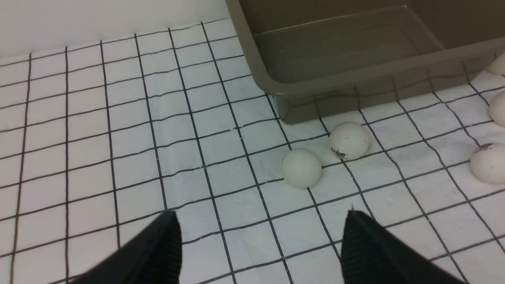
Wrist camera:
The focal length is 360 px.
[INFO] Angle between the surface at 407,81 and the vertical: 13°
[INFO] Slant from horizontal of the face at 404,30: 3°
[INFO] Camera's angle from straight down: 36°
